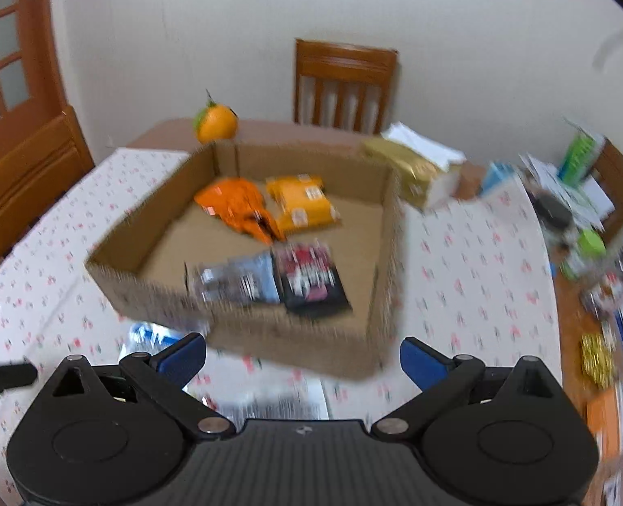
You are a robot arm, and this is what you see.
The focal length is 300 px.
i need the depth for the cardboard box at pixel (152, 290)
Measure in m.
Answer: About 0.195 m
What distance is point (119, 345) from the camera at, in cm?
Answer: About 24.1 cm
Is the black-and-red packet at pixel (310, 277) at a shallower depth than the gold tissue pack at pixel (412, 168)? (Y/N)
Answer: Y
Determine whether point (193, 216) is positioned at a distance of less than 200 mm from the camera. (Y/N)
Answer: N
